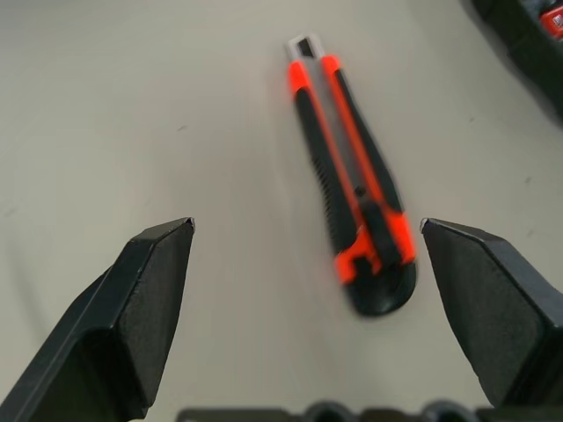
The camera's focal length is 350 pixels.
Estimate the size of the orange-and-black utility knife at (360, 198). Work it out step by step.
Physical span ≈ 13.9 cm
Endpoints: (324, 54), (389, 311)
Apparent span = √((389 - 324)² + (311 - 54)²) = 265 px
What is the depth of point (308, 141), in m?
0.181
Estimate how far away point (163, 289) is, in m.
0.077
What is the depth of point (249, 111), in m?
0.190
